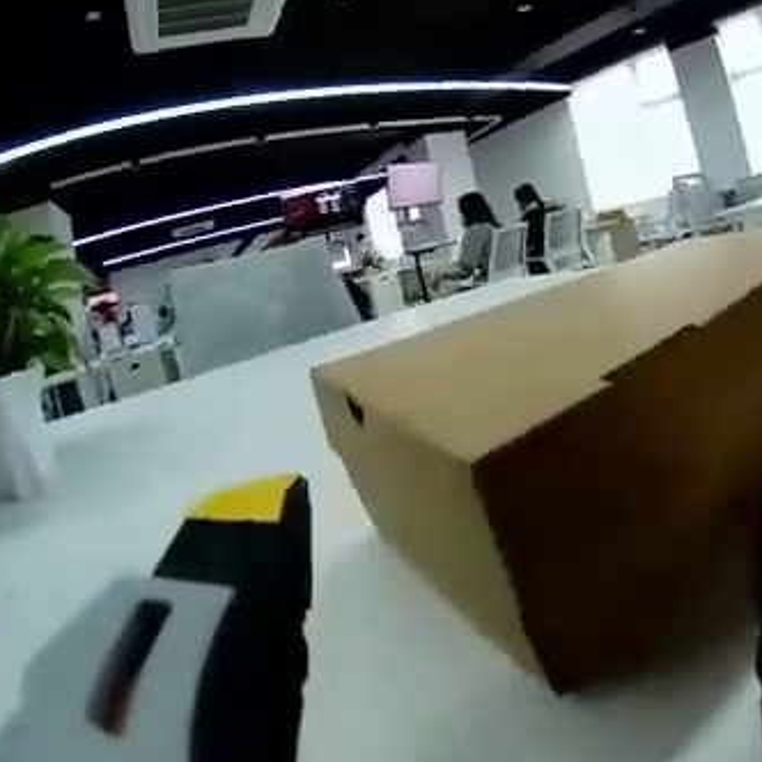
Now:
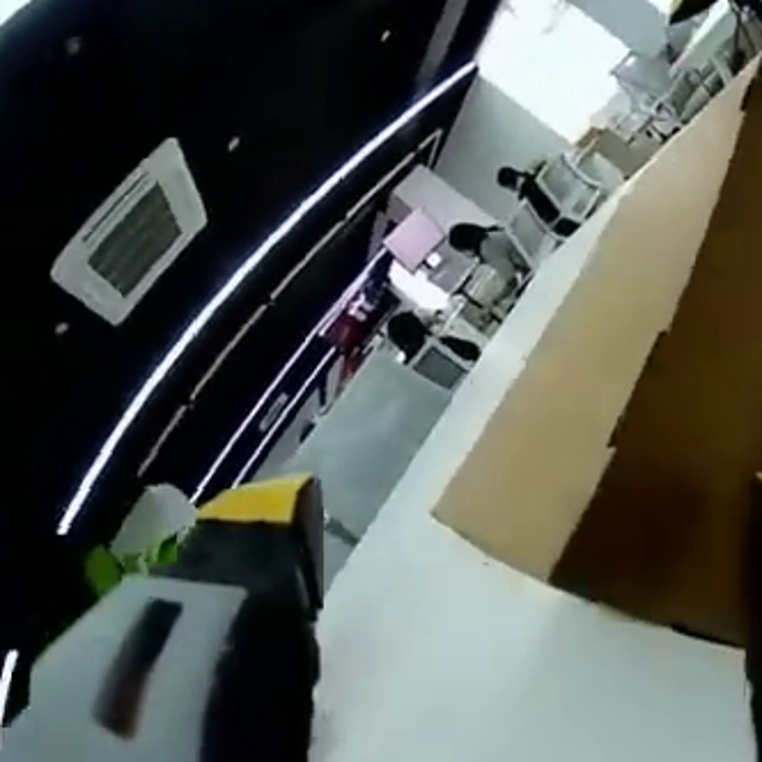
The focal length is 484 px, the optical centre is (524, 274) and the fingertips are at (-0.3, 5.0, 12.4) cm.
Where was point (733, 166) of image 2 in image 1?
out of view
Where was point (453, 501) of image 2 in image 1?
[349, 368]
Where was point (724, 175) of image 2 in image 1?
out of view
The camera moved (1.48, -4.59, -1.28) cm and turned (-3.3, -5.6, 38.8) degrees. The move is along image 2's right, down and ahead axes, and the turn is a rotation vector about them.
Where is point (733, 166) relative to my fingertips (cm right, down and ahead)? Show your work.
Same point in image 1: out of view, so can't triangulate
Depth ≈ 18.7 cm
Right of the camera ≈ 8.8 cm
Down from the camera ≈ -4.6 cm
From the fingertips = (right, down, depth) − fingertips = (8.8, -4.6, 18.7) − (-0.3, 5.0, 12.4) = (9.1, -9.6, 6.3) cm
If I closed now, would that point be between the fingertips? no
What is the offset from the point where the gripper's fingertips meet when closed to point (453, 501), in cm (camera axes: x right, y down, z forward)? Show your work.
Same point in image 1: (349, 368)
Lens distortion: too large to triangulate
Depth ≈ 22.0 cm
Right of the camera ≈ -3.6 cm
Down from the camera ≈ 11.3 cm
From the fingertips = (right, down, depth) − fingertips = (-3.6, 11.3, 22.0) − (-0.3, 5.0, 12.4) = (-3.3, 6.3, 9.6) cm
If I closed now, would that point be between the fingertips? no
